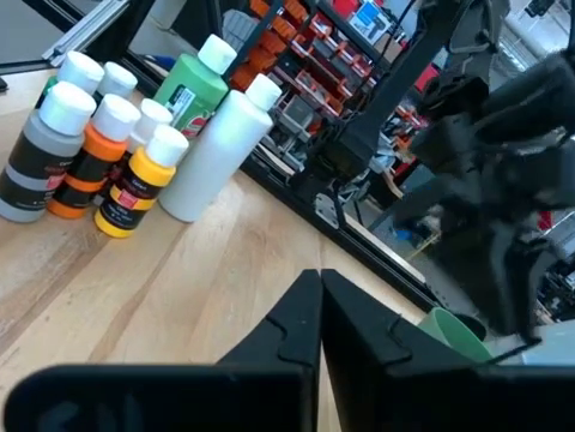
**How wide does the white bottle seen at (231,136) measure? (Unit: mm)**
About 47 millimeters.

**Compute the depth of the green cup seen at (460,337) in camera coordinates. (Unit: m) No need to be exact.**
Roughly 0.35 meters.

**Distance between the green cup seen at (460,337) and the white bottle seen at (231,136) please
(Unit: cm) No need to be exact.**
Around 28 centimeters.

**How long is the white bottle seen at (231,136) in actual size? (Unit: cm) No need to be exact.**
I'd guess 16 centimeters.

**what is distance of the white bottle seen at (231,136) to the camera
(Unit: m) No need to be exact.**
The camera is 0.36 meters from the white bottle seen at (231,136).

